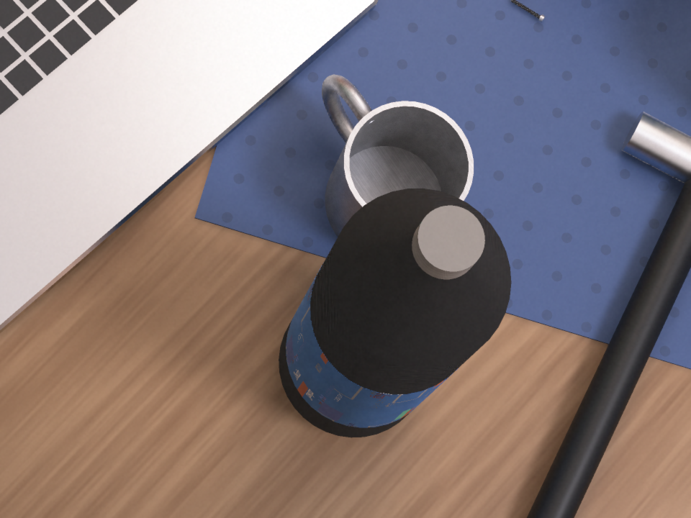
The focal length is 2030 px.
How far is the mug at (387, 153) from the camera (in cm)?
114.7
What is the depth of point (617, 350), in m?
1.193
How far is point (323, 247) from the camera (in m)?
1.207
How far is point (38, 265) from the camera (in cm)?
116.9
